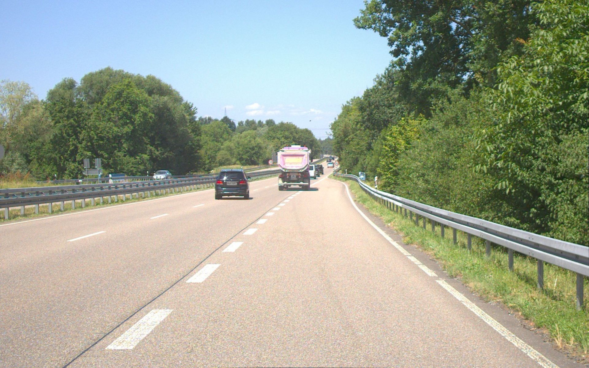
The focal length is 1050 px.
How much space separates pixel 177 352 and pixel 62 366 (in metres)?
1.16

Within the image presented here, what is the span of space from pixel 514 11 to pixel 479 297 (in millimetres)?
14374

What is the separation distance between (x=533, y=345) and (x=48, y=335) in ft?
15.0

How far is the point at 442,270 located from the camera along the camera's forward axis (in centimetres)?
1717

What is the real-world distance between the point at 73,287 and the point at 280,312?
12.5 feet

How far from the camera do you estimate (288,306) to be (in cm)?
1252

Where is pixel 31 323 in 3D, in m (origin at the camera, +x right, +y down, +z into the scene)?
(-2.71, 1.48, 10.91)

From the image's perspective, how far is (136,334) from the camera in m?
10.1

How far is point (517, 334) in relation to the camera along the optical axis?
10.3 meters

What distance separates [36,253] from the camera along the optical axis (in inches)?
818

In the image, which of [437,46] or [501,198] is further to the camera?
[437,46]

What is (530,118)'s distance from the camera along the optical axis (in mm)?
21158

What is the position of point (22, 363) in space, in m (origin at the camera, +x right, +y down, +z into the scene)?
(-2.21, 1.49, 8.60)

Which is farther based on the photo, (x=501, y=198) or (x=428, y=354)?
(x=501, y=198)

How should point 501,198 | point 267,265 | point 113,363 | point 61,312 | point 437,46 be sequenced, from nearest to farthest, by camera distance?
point 113,363, point 61,312, point 267,265, point 501,198, point 437,46

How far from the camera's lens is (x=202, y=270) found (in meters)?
17.1

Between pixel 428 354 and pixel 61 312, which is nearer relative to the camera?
pixel 428 354

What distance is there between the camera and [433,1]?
37.7 metres

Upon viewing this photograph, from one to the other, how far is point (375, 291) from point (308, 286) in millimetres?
1043

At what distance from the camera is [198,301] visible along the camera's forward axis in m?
12.8

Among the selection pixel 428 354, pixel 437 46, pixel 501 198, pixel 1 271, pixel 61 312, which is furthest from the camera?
pixel 437 46

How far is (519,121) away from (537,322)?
8795 mm

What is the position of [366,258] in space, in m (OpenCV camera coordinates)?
(1.37, 1.45, 19.52)
